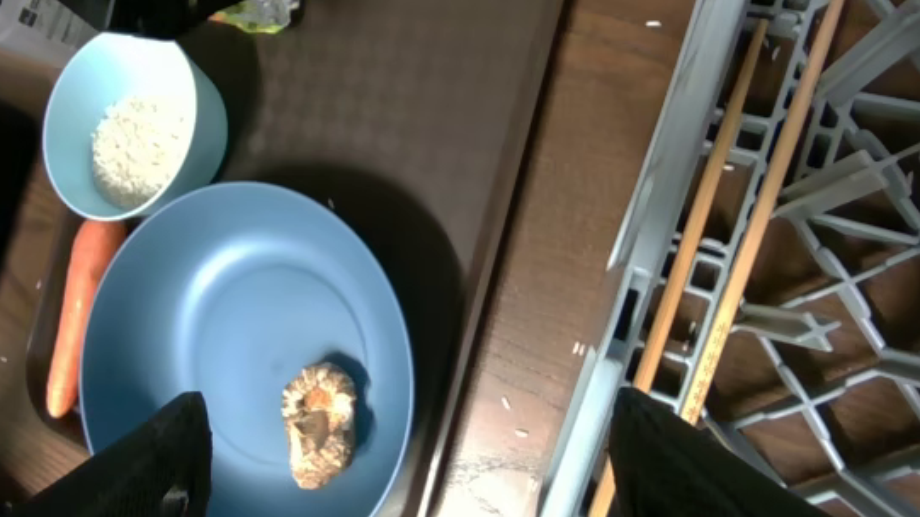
- how much to move the arm left or right and up or down so it lines up with the light-blue cup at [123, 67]
Measure in millimetres.
= 190 left, 23 up
- Say the move that gets the fingers lined up with the dark-brown serving tray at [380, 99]. Measure in millimetres.
= 22 left, 9 up
- How deep is the dark-brown serving tray relative to the fingertips, in the gripper's pointing direction (millimetres)? Leave out the unit.
= 256
- How far does the camera sit from the light-blue cup (millimetres)? Leave out the unit.
= 354
